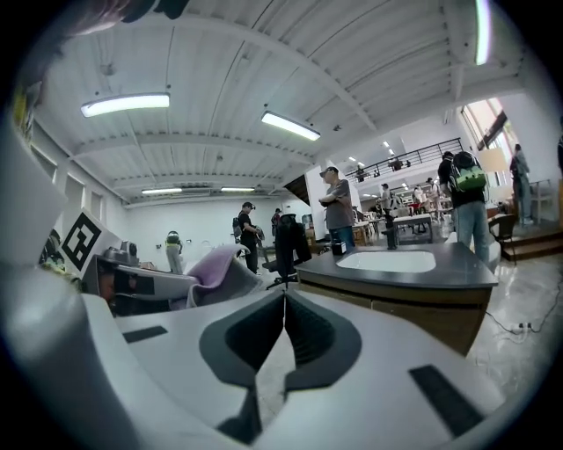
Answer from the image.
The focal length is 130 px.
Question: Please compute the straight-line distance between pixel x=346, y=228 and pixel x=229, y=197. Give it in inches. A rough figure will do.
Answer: Looks like 178 inches.

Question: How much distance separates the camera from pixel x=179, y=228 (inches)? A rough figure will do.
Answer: It's roughly 163 inches from the lens.

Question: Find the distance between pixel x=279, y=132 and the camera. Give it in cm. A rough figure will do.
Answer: It's 242 centimeters away.

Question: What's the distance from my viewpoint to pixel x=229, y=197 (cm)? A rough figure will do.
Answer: It's roughly 486 centimeters from the lens.

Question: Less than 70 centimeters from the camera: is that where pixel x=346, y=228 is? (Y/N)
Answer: N

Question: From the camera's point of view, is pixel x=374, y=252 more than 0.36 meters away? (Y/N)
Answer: Y

